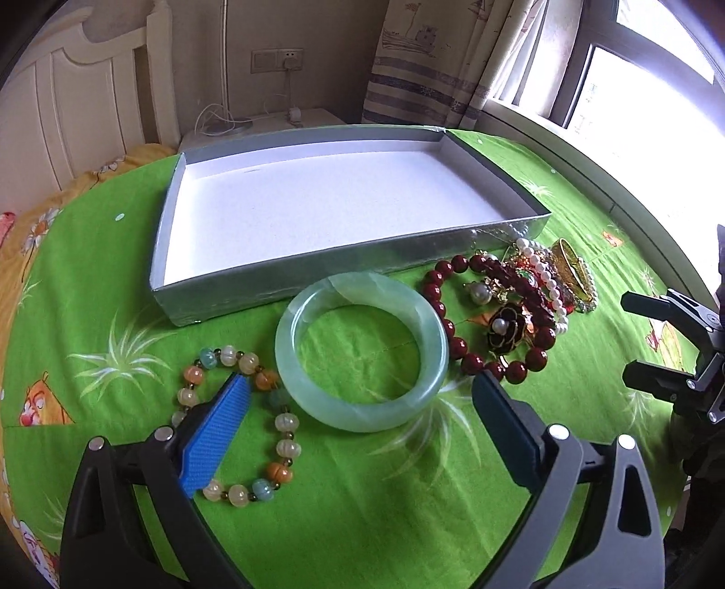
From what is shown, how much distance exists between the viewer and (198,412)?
77mm

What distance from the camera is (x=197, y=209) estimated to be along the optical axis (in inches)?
7.24

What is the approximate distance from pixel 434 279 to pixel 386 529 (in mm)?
134

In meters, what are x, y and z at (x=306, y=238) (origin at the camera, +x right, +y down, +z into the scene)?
(-0.036, -0.039, 0.176)

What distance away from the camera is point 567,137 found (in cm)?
43.0

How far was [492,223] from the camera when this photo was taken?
0.547ft

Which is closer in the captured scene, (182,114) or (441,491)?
(441,491)

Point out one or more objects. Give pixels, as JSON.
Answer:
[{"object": "window", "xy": [643, 86]}]

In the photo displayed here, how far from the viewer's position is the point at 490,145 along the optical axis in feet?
1.231

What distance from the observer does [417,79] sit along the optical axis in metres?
0.586

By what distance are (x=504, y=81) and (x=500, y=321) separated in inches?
29.27

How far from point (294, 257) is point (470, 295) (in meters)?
0.106

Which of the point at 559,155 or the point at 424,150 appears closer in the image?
the point at 424,150

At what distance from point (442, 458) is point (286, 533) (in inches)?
2.93

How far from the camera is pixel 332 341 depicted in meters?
0.136

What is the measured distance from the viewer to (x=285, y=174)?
22.4cm

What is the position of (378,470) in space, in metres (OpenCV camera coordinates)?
(0.007, 0.072, 0.101)

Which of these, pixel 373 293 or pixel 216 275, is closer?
pixel 216 275
